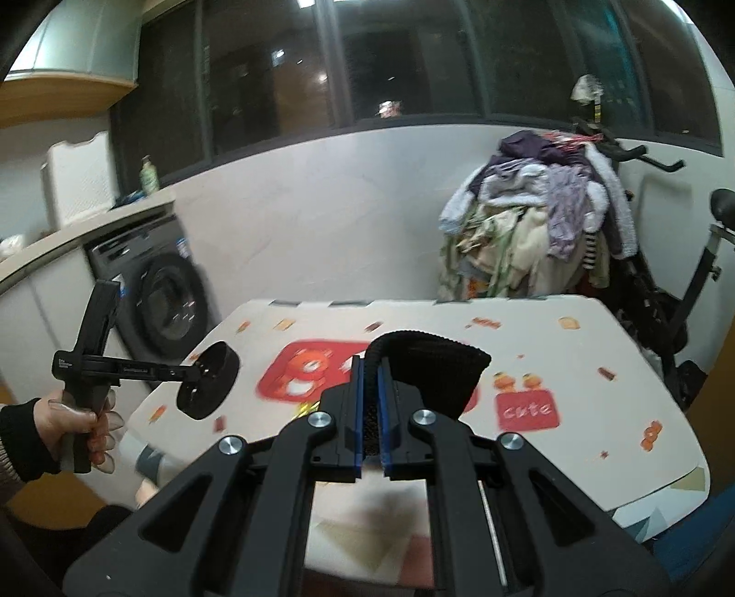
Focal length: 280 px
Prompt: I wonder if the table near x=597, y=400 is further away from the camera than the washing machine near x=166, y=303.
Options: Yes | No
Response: No

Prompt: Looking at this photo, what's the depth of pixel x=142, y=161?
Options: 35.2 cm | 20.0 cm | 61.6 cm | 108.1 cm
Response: 108.1 cm

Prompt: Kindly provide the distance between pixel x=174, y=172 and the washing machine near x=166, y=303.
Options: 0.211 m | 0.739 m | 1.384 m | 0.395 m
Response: 0.739 m

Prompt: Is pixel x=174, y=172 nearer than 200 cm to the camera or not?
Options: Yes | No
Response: Yes

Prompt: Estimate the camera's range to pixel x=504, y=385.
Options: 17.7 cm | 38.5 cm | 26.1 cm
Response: 38.5 cm

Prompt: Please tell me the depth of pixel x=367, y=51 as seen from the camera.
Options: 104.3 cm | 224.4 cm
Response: 104.3 cm

